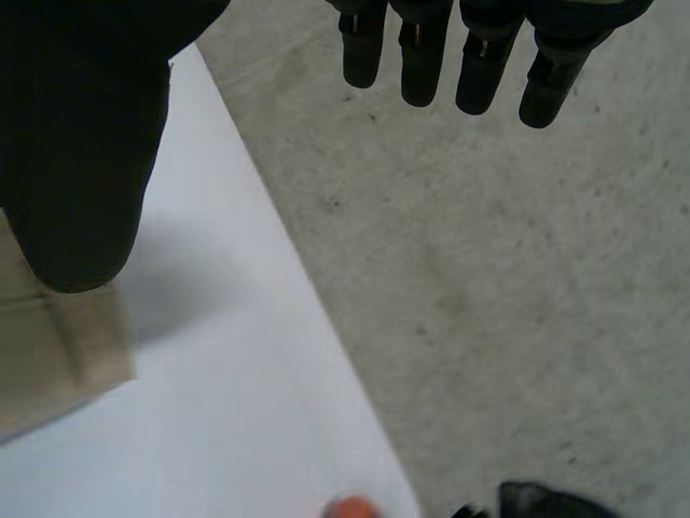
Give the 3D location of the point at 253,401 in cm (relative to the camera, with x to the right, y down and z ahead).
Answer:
(-6.4, 10.8, 31.2)

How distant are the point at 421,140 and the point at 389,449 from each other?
1.341 feet

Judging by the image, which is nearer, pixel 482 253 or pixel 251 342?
pixel 251 342

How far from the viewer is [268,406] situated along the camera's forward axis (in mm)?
329

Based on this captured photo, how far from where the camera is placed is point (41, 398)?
0.17 meters

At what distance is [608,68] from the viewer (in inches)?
18.97

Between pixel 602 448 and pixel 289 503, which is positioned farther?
pixel 602 448

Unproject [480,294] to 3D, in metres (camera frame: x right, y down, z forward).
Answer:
(0.176, 0.049, 0.538)

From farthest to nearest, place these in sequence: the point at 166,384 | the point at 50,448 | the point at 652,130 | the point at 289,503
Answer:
the point at 652,130, the point at 289,503, the point at 166,384, the point at 50,448

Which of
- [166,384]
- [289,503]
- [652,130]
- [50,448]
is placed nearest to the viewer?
[50,448]

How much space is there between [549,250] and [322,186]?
29.4 centimetres

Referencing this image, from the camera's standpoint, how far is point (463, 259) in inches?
21.15

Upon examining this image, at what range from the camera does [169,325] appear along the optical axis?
0.26 metres

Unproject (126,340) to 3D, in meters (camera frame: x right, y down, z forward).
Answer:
(-0.114, 0.045, 0.225)

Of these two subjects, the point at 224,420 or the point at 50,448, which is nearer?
the point at 50,448

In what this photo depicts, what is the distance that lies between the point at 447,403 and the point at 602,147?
0.37 metres

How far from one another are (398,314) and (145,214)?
359 millimetres

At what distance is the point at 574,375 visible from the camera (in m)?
0.53

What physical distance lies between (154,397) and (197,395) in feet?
0.12

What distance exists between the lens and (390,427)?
58.1 centimetres

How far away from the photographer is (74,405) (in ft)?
0.60

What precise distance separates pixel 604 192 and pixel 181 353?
19.34 inches

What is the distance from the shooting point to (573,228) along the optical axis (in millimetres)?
509
